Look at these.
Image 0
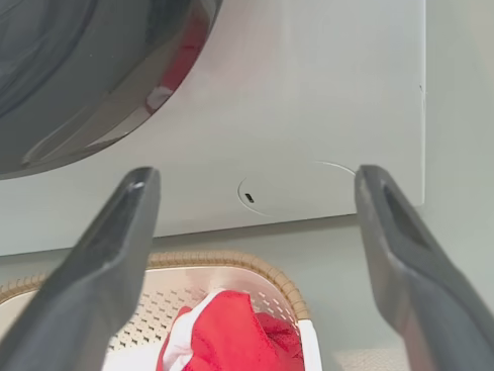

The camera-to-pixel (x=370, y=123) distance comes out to 15 inches.
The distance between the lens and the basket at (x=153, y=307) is 18 inches.
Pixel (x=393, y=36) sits 12 inches from the camera.
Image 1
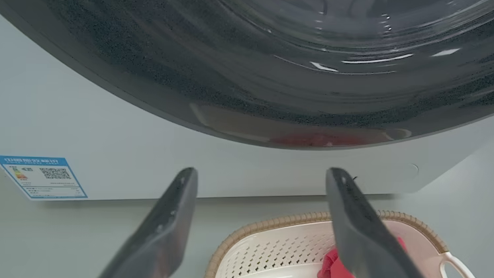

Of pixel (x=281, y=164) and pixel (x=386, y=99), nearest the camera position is pixel (x=386, y=99).
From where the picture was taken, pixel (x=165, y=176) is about 16 inches away.
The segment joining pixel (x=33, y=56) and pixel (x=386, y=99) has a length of 11 inches.
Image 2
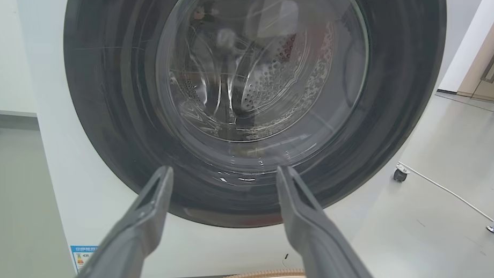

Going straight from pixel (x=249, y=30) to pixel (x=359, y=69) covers 7 inches.
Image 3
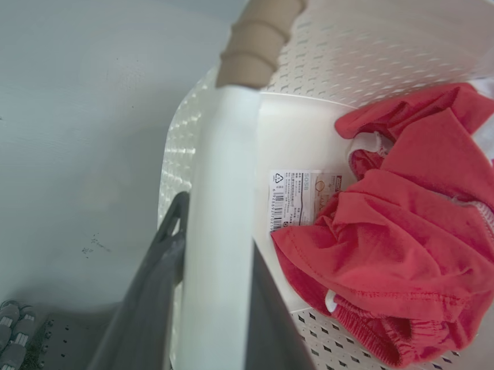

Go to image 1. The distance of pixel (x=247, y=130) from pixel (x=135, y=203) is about 12 inches.
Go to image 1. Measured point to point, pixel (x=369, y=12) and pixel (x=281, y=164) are 8 inches apart.
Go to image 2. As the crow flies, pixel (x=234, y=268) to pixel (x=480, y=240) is 44 inches.
